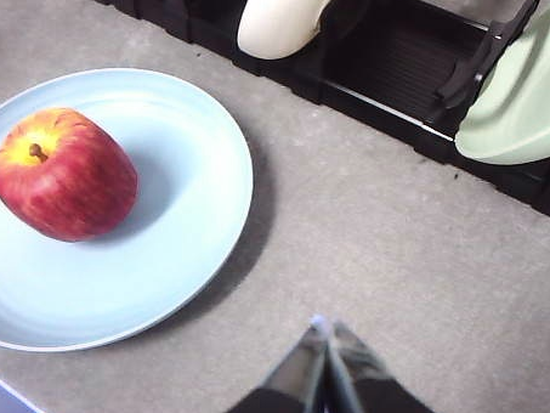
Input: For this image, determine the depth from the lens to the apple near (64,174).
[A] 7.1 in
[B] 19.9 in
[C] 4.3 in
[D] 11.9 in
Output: [D] 11.9 in
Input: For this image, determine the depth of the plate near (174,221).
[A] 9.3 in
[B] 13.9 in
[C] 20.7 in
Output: [B] 13.9 in
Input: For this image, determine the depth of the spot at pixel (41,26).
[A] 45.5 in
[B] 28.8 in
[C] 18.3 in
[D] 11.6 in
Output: [C] 18.3 in
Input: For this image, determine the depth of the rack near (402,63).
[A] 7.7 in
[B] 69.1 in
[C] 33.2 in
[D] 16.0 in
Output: [D] 16.0 in
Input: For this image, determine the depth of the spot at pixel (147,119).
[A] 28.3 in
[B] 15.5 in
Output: [B] 15.5 in
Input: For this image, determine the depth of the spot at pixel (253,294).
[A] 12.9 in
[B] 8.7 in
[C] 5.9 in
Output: [A] 12.9 in
